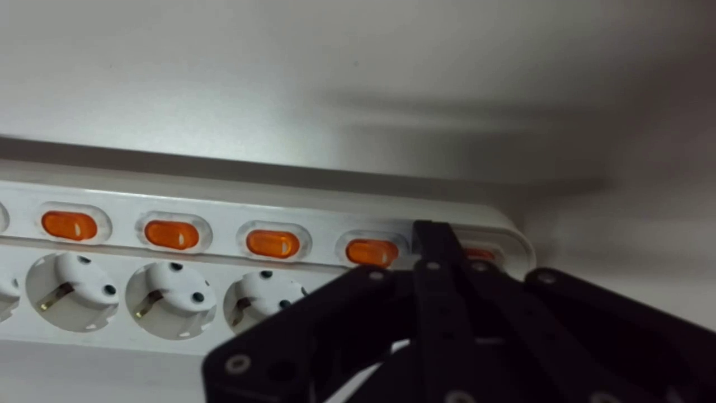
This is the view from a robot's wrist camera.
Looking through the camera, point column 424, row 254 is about 14.0 centimetres away.
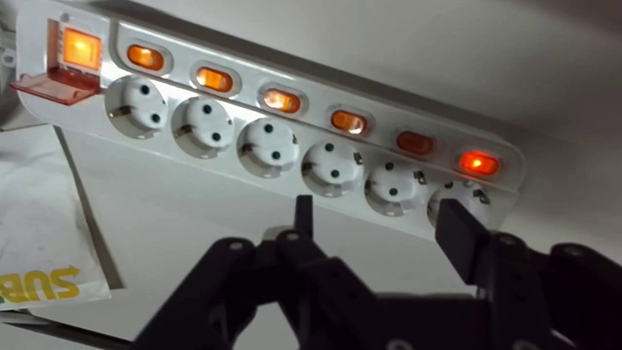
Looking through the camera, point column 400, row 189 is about 24.1 centimetres away.
